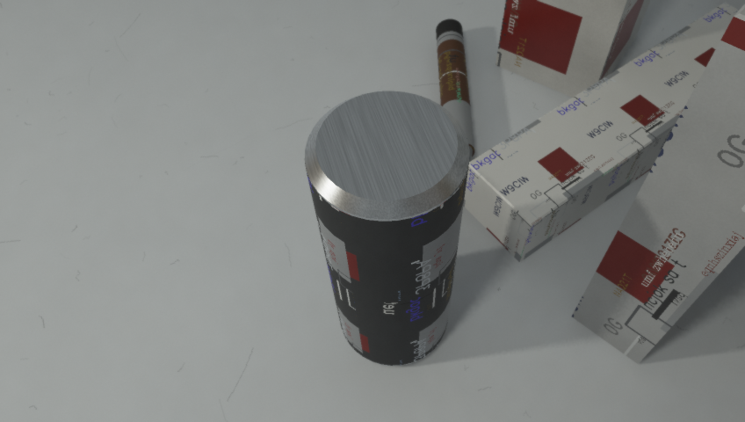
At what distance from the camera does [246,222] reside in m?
0.340

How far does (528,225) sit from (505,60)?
0.475 feet

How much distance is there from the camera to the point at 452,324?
0.300 m

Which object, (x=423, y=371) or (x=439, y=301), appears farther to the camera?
(x=423, y=371)

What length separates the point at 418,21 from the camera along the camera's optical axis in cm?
42.7

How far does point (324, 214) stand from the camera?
0.197 meters

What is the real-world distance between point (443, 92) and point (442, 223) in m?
0.191

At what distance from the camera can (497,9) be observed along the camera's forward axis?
0.431m

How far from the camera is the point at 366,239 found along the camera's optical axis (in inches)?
7.59

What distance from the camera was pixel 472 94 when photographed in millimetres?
386

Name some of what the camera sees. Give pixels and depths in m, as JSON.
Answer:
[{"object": "box", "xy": [589, 142], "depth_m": 0.313}, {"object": "can", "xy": [389, 218], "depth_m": 0.181}]

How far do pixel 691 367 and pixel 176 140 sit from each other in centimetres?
30.8

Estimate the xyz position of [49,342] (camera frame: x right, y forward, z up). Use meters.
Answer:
(-0.161, 0.305, -0.066)

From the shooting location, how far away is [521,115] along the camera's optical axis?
1.228 ft

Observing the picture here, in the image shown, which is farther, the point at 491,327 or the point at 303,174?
the point at 303,174

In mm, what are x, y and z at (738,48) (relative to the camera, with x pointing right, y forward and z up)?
(93, 155, 41)

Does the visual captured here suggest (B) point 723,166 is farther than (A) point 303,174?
No

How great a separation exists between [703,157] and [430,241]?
8.6cm
